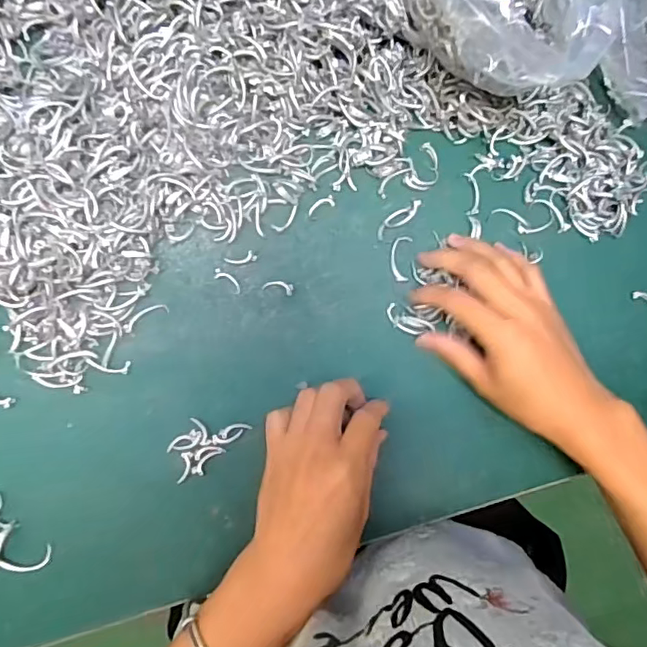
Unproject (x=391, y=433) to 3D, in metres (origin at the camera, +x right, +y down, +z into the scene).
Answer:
(0.048, 0.075, 0.368)

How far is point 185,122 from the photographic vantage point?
0.36m

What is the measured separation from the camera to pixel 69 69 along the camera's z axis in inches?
14.82

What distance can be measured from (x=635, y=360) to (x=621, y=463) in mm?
98

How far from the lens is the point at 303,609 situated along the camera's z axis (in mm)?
293

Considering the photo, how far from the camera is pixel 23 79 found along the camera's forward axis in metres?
0.38

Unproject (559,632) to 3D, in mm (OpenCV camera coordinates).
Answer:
(98, 128, 218)

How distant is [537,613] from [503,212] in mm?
260

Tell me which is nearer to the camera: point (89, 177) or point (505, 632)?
point (505, 632)

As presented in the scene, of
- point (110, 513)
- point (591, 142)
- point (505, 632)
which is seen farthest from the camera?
point (591, 142)

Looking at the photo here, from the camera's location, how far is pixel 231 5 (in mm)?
382

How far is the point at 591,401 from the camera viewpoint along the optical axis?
323mm

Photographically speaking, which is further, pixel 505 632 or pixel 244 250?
pixel 244 250

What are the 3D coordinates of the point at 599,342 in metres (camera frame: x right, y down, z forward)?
(0.197, 0.014, 0.379)

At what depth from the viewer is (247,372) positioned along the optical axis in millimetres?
361

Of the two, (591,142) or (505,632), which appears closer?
(505,632)

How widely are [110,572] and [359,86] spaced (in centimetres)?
35.2

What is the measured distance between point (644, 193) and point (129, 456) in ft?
1.33

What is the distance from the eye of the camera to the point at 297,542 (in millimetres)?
293

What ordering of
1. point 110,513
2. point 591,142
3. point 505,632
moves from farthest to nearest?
1. point 591,142
2. point 110,513
3. point 505,632

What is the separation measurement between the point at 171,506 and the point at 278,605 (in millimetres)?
95

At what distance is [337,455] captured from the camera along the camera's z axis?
29.7cm

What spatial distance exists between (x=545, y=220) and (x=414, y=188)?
0.320 feet
